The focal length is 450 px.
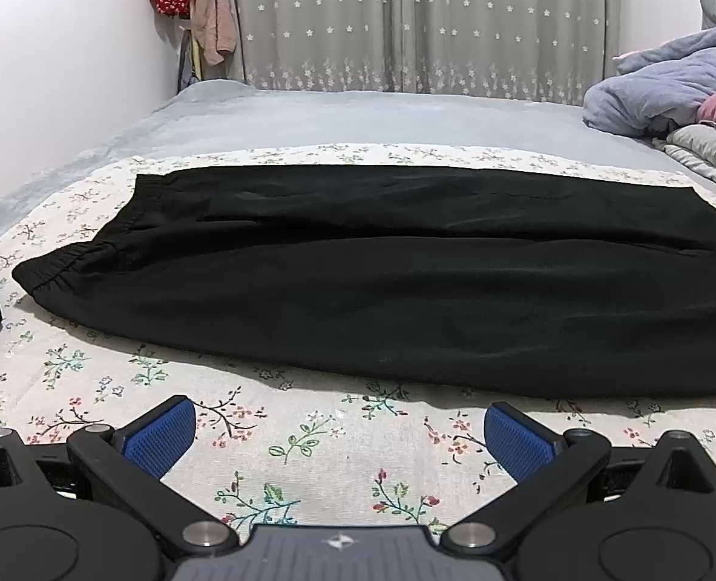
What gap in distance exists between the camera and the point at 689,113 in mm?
805

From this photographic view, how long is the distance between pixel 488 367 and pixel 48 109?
1856 mm

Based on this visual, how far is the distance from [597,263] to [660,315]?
3.69 inches

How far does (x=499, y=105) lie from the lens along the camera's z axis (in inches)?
50.06

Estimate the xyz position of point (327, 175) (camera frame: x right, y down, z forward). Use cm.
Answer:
(-3.9, -14.7, 56.2)

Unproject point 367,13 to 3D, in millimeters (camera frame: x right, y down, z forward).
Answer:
(62, -1500, 2103)

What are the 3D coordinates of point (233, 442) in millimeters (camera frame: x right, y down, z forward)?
(-70, 86, 238)

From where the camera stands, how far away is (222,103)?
1262mm

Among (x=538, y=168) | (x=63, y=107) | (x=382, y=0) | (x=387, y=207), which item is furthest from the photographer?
(x=382, y=0)

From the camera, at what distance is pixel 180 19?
214.0cm

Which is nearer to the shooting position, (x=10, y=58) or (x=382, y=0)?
(x=10, y=58)

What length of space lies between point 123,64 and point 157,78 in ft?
1.09

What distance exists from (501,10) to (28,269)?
99.38 inches

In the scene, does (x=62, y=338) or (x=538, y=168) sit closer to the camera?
(x=62, y=338)

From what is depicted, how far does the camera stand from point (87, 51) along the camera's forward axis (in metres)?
1.51

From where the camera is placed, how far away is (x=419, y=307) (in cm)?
34.3

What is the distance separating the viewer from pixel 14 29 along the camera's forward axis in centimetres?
106.2

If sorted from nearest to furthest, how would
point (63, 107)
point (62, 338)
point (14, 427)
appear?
point (14, 427)
point (62, 338)
point (63, 107)

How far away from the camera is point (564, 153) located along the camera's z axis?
2.608ft

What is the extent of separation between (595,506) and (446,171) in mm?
567

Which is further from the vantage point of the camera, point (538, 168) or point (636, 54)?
point (636, 54)

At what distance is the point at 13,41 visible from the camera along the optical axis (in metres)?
1.08

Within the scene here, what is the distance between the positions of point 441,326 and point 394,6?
2.33m
